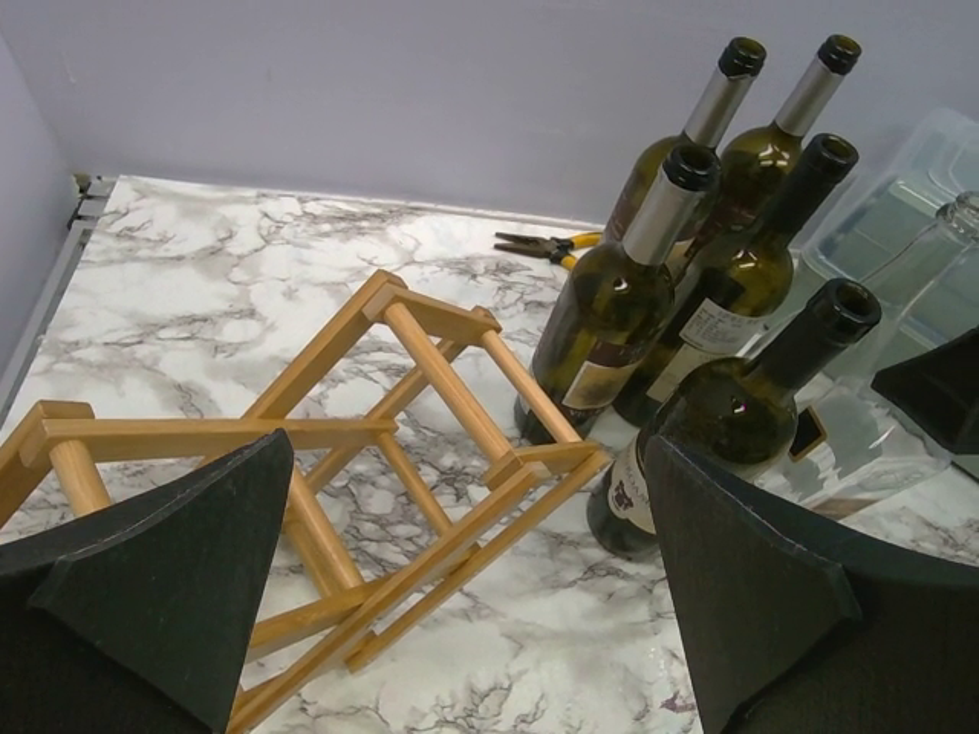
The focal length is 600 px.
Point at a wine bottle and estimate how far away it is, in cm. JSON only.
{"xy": [739, 279], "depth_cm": 41.5}
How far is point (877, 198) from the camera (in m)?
0.535
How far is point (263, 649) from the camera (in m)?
0.237
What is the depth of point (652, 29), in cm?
54.3
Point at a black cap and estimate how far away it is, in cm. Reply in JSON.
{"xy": [742, 60], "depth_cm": 40.0}
